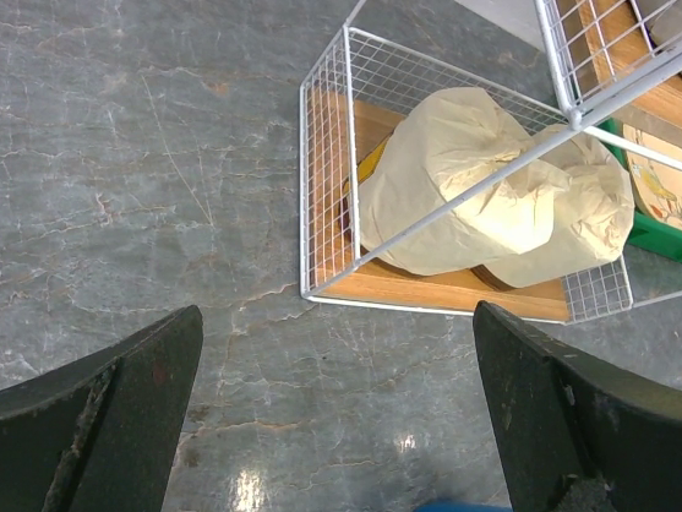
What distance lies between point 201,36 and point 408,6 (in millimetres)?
270

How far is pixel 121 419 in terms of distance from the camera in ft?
0.34

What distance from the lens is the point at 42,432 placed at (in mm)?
79

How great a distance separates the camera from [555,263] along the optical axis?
38.5 centimetres

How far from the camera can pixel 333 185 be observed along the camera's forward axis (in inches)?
14.29

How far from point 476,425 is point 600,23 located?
1.066 ft

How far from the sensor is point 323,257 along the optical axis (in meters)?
0.38

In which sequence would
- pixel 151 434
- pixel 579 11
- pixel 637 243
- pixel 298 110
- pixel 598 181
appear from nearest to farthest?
1. pixel 151 434
2. pixel 579 11
3. pixel 598 181
4. pixel 298 110
5. pixel 637 243

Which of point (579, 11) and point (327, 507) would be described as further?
point (327, 507)

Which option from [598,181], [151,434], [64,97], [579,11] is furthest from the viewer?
[598,181]

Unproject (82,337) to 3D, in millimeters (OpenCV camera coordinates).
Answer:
(-155, 49, 287)

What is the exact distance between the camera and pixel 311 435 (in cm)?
33.5

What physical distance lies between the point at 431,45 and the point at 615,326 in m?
0.39

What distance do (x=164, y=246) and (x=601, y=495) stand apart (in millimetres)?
307

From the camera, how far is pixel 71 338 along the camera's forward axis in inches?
11.16

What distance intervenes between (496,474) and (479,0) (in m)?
0.57

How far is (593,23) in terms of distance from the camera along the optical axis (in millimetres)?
174

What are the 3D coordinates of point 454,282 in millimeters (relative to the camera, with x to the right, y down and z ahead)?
(102, 24, 429)

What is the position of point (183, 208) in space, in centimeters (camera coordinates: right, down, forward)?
(-11.3, -3.4, 34.2)

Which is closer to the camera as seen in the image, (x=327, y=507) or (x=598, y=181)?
(x=327, y=507)

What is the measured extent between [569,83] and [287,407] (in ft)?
0.86

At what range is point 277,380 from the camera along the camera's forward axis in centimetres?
33.6
